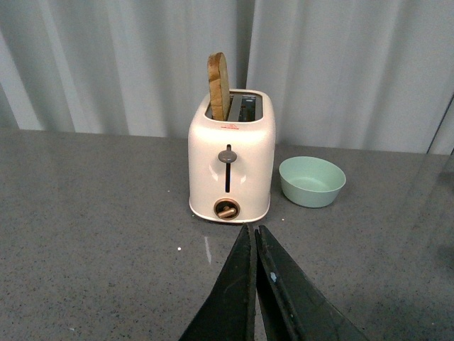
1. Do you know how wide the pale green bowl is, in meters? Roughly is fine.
Roughly 0.11 meters
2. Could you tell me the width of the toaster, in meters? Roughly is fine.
Roughly 0.12 meters
